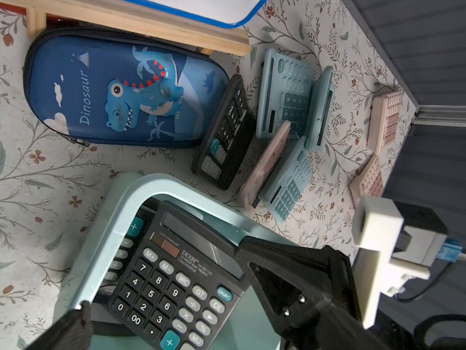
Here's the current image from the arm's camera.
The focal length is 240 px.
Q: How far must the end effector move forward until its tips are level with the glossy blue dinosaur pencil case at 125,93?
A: 21.1 cm.
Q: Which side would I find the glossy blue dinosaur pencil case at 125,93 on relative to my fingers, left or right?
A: It's left for the glossy blue dinosaur pencil case at 125,93.
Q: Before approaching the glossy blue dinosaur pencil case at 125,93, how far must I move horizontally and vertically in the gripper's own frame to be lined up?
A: The alignment correction needed for the glossy blue dinosaur pencil case at 125,93 in the gripper's own frame is 8.0 cm left and 4.9 cm up.
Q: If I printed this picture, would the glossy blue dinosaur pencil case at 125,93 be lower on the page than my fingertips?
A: No.
